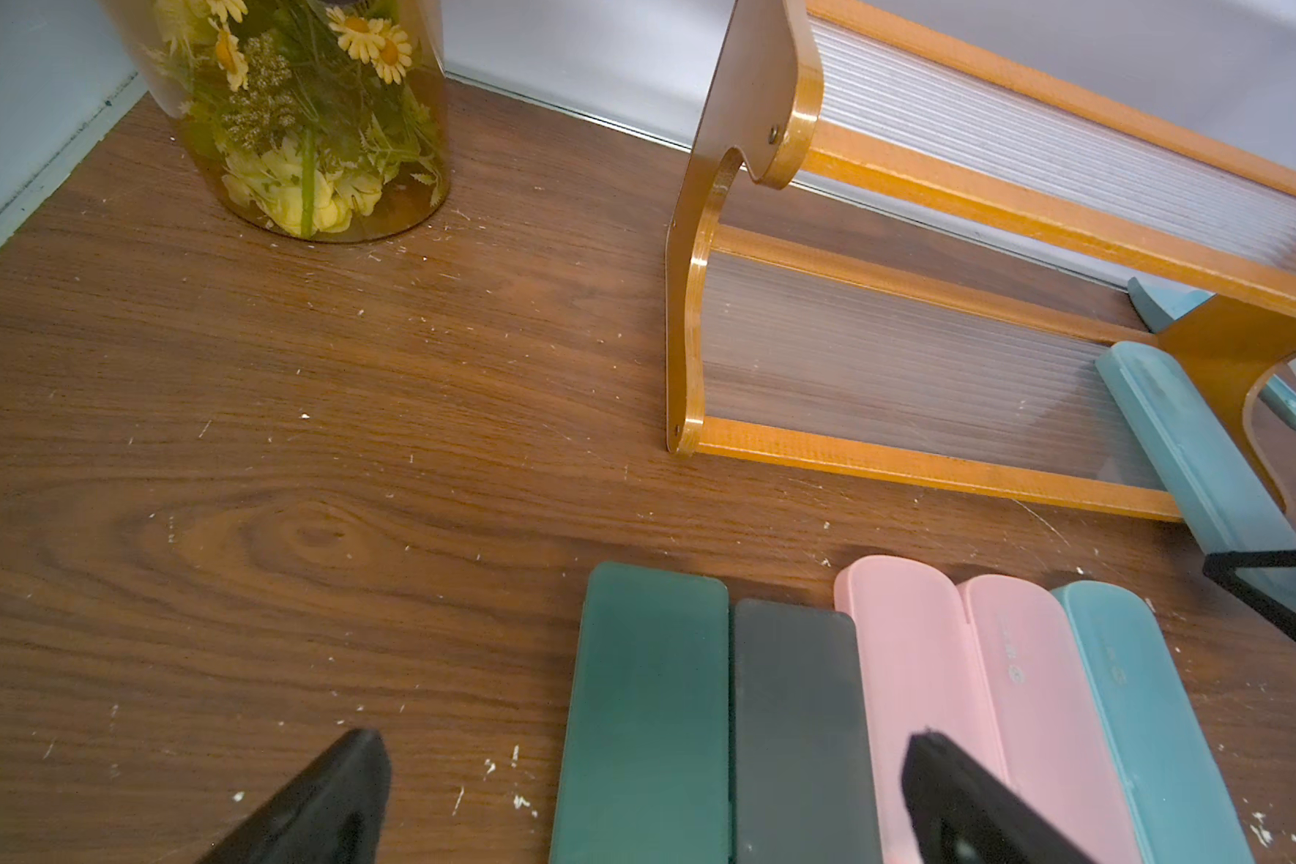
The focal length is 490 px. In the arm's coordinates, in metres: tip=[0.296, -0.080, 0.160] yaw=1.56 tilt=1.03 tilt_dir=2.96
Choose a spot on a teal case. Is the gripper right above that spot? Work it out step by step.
Teal case: pixel (642, 788)
Spot straight below the gripper: (570, 760)
Offset right in the picture ~ 0.031 m
Offset up in the picture ~ -0.010 m
Picture right, in the arm's axes = (cos(yaw), sin(yaw)) = (cos(1.56), sin(1.56)) = (0.011, 1.000)
Picture up, in the arm's axes = (-sin(yaw), cos(yaw)) = (-1.000, 0.011)
Move = offset right * picture right + offset up * picture up = 0.031 * (0.011, 1.000) + (-0.010) * (-1.000, 0.011) = (0.010, 0.031) m
Goal = tip + move = (0.296, -0.080) + (0.010, 0.031) = (0.306, -0.049) m
Length of the move = sqrt(0.010**2 + 0.031**2) = 0.033 m
Lined up (within 0.02 m)? 0.033 >= 0.02, so no
